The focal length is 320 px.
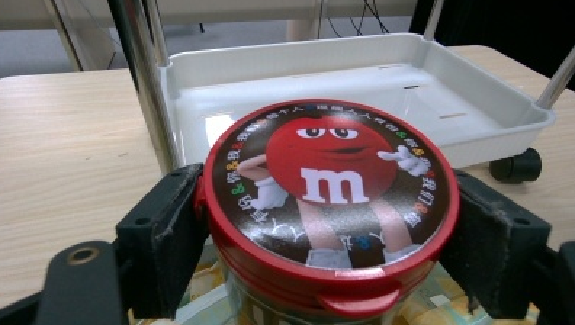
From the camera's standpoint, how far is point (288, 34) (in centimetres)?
211.4

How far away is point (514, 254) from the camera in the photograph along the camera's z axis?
2.60 inches

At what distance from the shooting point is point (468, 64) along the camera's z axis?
13.44 inches

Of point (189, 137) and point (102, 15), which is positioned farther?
point (102, 15)

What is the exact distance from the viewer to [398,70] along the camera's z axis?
1.318 ft

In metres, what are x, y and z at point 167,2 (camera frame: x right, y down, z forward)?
(-0.558, -0.747, 1.458)

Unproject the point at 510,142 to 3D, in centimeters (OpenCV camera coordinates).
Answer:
(18.5, -1.6, 25.9)

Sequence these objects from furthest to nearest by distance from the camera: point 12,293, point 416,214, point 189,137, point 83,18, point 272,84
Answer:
point 83,18 > point 272,84 > point 189,137 > point 12,293 > point 416,214

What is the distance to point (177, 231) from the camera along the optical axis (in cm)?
7.5

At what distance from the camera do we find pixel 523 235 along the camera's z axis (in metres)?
0.07

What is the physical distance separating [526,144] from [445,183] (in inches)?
10.14

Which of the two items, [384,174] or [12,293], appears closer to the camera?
[384,174]

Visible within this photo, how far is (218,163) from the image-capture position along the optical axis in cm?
8.0

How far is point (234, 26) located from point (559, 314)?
251.8 centimetres

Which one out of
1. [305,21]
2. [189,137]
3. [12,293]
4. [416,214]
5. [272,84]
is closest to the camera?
[416,214]

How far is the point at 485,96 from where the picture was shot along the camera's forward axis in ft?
1.07

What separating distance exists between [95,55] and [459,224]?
1.82m

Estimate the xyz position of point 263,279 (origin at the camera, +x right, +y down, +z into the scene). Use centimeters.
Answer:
(-0.5, 2.4, 6.4)

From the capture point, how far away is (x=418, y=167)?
81 mm

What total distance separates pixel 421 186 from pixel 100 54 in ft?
6.20

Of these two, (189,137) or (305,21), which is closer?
(189,137)

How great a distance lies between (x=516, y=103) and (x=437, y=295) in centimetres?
21.4
